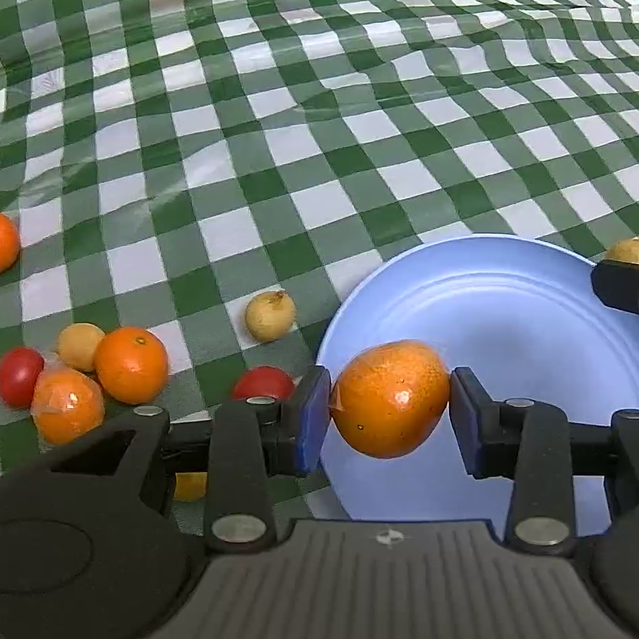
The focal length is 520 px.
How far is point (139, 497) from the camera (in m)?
0.061
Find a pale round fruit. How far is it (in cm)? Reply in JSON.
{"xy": [269, 317], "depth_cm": 25.7}
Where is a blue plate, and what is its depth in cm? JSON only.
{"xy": [512, 319], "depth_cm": 28.7}
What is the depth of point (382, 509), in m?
0.208
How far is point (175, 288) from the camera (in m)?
0.279
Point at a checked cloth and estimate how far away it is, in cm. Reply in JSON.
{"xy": [408, 69], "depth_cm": 42.3}
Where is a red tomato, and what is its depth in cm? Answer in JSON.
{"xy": [20, 375], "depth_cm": 20.5}
